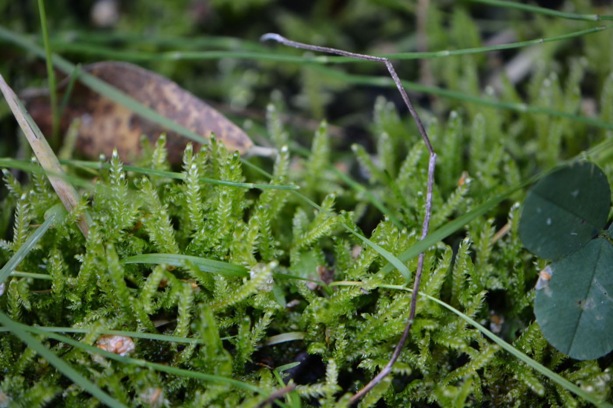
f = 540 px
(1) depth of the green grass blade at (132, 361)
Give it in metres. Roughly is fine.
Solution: About 0.08 meters.
